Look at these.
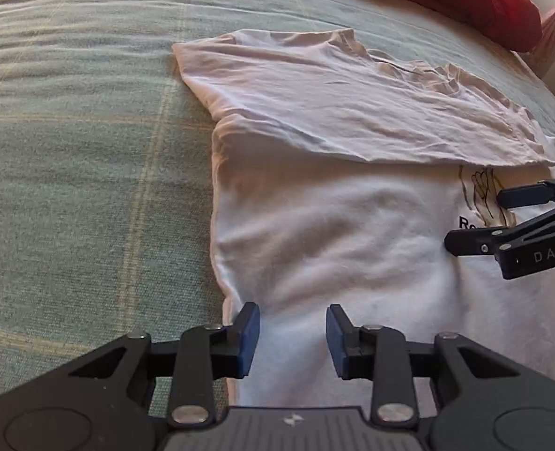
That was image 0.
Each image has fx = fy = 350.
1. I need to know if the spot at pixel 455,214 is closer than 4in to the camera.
no
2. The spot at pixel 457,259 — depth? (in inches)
8
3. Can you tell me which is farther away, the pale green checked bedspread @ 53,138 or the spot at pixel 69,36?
spot at pixel 69,36
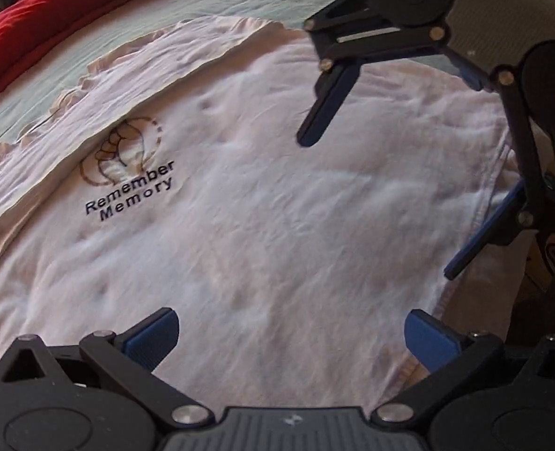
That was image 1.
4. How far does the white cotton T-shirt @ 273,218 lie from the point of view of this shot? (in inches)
8
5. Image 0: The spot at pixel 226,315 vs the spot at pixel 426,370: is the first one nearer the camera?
no
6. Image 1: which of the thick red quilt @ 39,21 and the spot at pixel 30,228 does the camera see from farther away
thick red quilt @ 39,21
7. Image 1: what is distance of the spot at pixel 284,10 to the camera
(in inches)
17
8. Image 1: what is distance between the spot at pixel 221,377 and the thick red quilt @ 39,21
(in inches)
32
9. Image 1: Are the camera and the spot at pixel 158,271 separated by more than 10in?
no
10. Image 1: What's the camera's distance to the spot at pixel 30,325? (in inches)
7
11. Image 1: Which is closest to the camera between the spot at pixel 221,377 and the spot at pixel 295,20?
spot at pixel 221,377
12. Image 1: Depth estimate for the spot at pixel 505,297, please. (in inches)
7
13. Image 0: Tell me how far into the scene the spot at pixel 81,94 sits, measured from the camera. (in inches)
9
